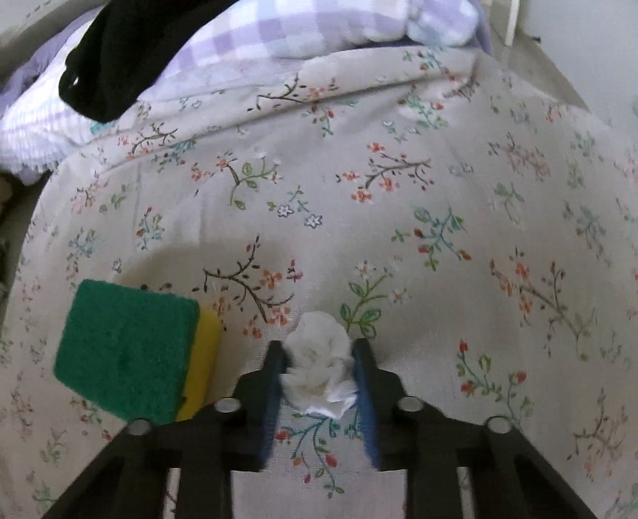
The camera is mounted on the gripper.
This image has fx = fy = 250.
Estimate how far from the lens the point at (121, 146) is. Measure in cm.
Answer: The depth is 18.0 cm.
How much farther from the viewer is the point at (433, 136) than the point at (455, 290) (cm)?
Answer: by 4.8 cm
What's the camera depth reading for the point at (352, 160) (cm)?
Answer: Looks like 15.7 cm.
Has the point at (441, 415) got more than 20 cm of space between it and the camera? (yes/no)
Answer: No.
What's the additional depth of the point at (446, 98) compared with the point at (258, 272) (cm)?
Answer: About 4.0 cm.
